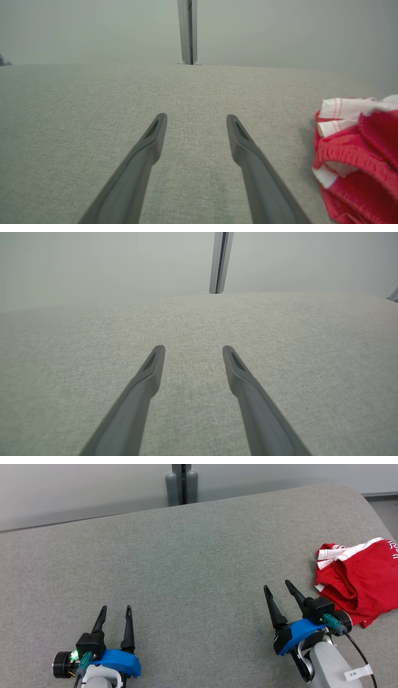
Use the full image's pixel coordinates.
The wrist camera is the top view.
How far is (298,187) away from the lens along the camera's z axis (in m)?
0.137

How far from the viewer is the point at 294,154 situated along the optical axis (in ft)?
0.533

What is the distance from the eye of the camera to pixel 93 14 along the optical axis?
21.53 inches

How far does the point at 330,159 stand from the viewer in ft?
0.374

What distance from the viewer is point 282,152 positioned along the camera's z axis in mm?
164

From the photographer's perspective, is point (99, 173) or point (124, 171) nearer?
point (124, 171)

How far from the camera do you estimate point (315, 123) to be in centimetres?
19.8

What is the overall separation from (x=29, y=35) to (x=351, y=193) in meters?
1.068

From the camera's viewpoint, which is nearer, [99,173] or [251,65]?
[99,173]

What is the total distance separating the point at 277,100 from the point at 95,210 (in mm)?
246

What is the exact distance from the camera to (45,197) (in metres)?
0.130

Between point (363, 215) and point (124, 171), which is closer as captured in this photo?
point (124, 171)

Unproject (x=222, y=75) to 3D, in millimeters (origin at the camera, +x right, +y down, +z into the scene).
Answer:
(48, -68, 300)

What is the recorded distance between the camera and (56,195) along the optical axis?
13.1 cm

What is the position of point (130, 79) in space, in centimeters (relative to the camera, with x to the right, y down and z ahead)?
(-12.7, -5.7, 28.5)

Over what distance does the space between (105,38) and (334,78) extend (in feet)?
2.482

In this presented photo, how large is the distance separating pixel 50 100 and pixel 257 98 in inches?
12.94
